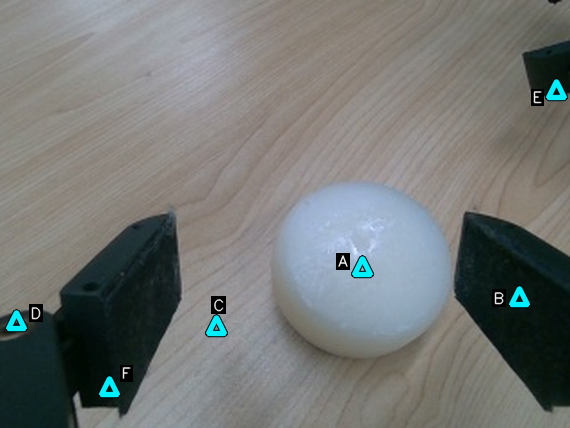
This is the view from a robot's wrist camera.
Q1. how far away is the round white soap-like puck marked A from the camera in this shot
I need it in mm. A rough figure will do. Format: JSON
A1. {"estimate_mm": 132}

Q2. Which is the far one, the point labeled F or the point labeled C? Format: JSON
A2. {"estimate": "point labeled C"}

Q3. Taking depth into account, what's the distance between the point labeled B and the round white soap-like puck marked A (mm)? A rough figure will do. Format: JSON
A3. {"estimate_mm": 59}

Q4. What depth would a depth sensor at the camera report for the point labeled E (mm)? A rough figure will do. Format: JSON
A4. {"estimate_mm": 185}

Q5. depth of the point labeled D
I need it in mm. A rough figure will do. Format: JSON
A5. {"estimate_mm": 64}

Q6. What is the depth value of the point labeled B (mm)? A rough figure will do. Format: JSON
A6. {"estimate_mm": 77}

